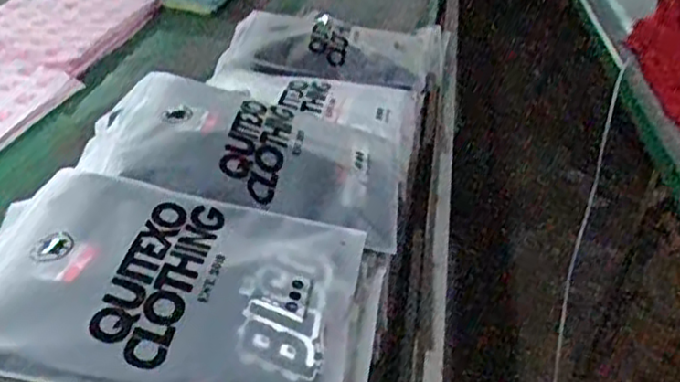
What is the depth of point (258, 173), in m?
0.773
